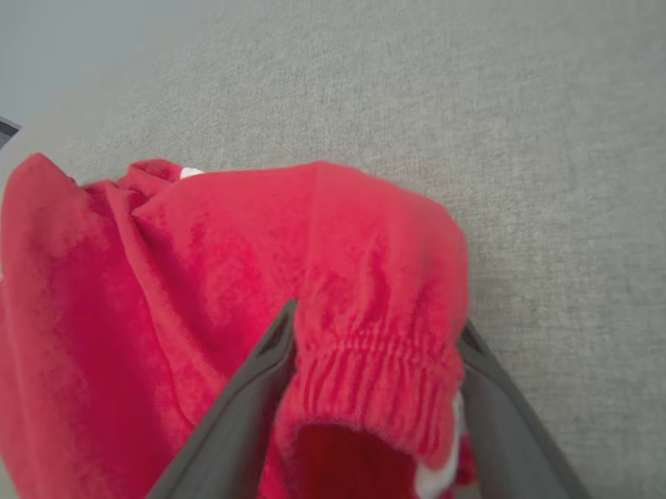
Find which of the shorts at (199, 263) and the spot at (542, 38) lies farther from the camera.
The shorts at (199, 263)
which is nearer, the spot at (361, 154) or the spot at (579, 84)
The spot at (579, 84)
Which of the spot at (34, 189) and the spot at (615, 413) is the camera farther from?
The spot at (34, 189)
